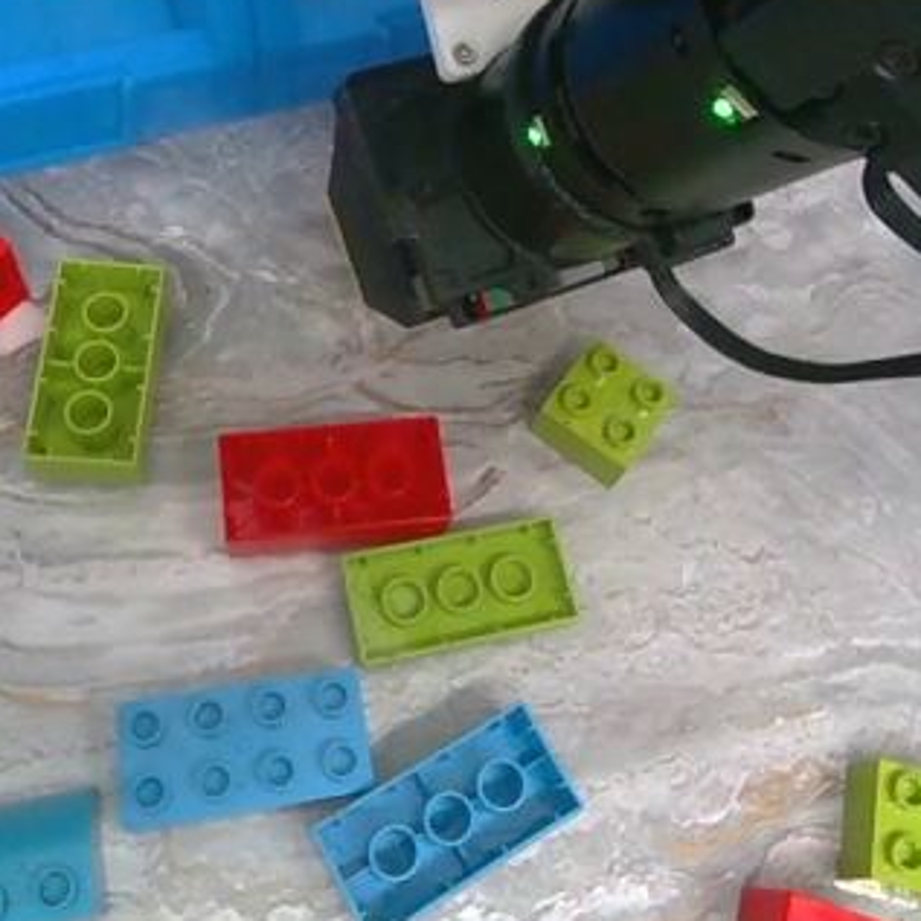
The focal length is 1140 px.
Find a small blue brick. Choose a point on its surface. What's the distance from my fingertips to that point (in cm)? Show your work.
Where the fingertips would meet: at (445, 761), depth ≈ 9.3 cm
Small blue brick: at (445, 823), depth ≈ 29.2 cm
Ahead = object depth − fingertip depth = 29.2 − 9.3 = 19.9 cm
Right of the fingertips ≈ 0.3 cm
Down from the fingertips ≈ 9.1 cm
Straight-line distance = √(ahead² + right² + down²) = √(19.9² + 0.3² + 9.1²) = 21.9 cm
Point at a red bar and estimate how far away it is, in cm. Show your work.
Location: (329, 483)
Edge pixels: (224, 496), (444, 477)
Apparent size = √((444 − 224)² + (496 − 477)²) = 221 px
Actual size ≈ 6.2 cm
Depth = focal length × actual size ÷ apparent size = 1140 × 6.2 ÷ 221 = 32.0 cm
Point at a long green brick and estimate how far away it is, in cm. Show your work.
Location: (483, 585)
Edge pixels: (353, 611), (566, 567)
Apparent size = √((566 − 353)² + (611 − 567)²) = 217 px
Actual size ≈ 6.3 cm
Depth = focal length × actual size ÷ apparent size = 1140 × 6.3 ÷ 217 = 33.1 cm
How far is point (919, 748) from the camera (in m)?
0.333
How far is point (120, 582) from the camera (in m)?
0.324
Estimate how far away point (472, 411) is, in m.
0.361
